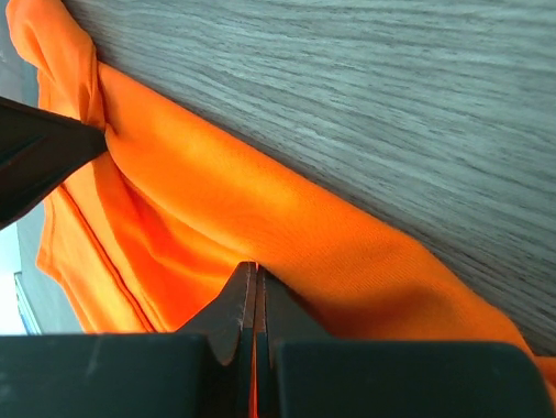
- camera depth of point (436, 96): 9.6 cm
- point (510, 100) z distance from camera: 8.5 cm
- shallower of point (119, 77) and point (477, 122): point (477, 122)
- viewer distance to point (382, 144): 10.9 cm
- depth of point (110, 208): 22.4 cm
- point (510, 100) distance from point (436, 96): 1.6 cm
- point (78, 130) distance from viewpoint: 22.3 cm
